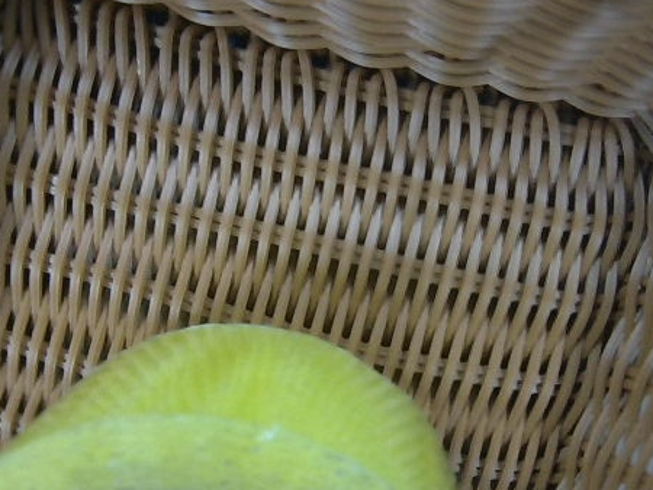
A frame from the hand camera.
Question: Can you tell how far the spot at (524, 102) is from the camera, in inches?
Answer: The camera is 6.7 inches from the spot at (524, 102).

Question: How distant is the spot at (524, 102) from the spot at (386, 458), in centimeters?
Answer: Roughly 9.8 centimeters.

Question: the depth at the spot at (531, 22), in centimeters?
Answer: That's 13.1 centimeters.

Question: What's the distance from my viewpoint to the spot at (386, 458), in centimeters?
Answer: It's about 12.3 centimeters away.

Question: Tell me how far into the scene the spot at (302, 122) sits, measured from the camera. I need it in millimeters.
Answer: Somewhere near 173 millimeters.

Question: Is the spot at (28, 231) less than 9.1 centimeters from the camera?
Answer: No.

